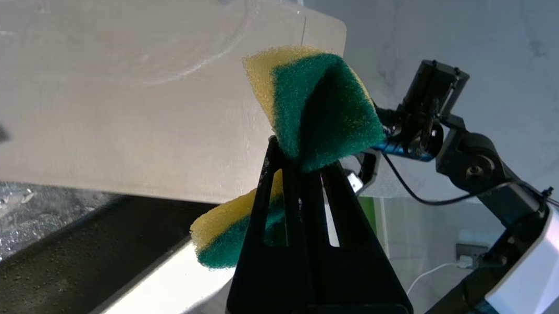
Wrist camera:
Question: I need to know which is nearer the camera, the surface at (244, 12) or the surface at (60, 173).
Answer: the surface at (60, 173)

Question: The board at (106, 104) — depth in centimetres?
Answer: about 34.7 centimeters

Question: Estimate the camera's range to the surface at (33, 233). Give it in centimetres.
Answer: about 44.2 centimeters

